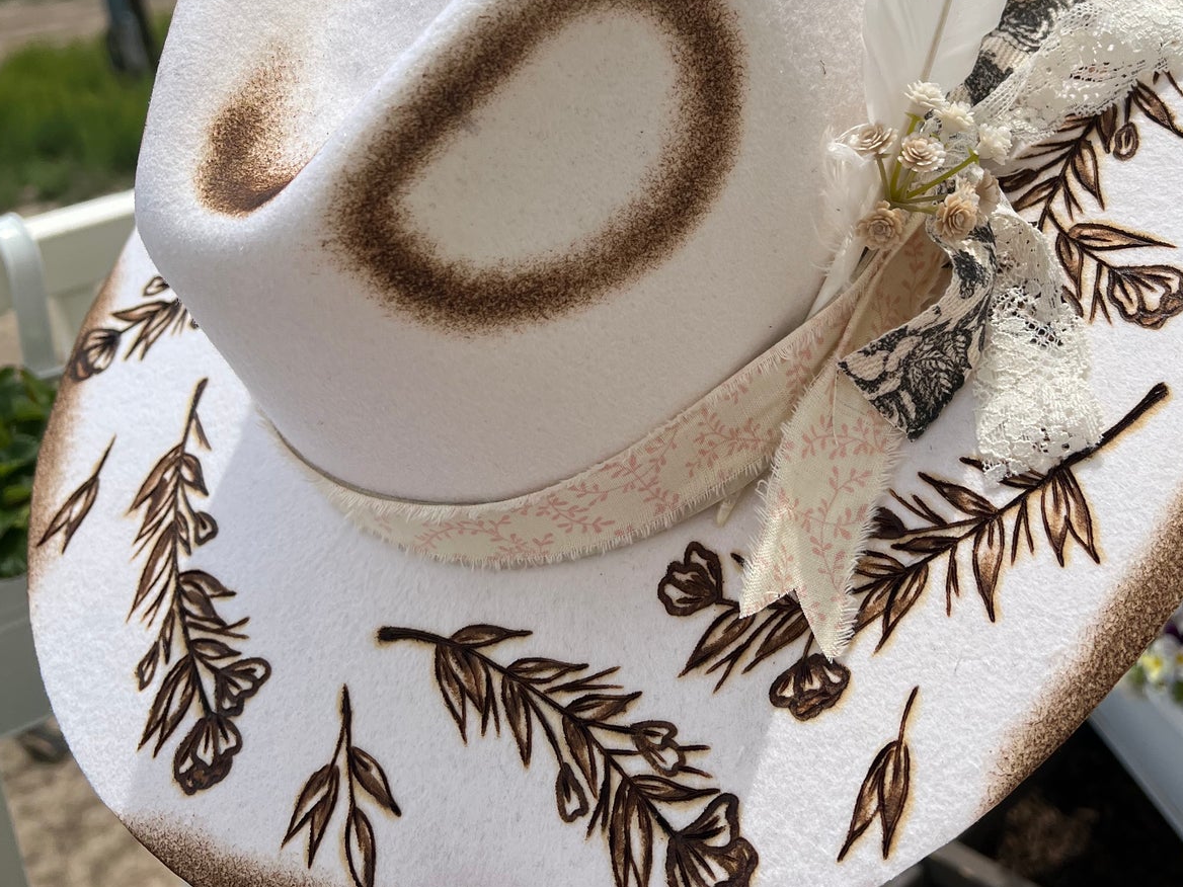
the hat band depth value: 37 centimeters.
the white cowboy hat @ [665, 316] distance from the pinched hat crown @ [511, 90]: 7 centimeters.
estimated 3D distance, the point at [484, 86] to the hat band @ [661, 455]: 10 centimeters.
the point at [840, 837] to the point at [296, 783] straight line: 14 centimeters.
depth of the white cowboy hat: 36 centimeters.
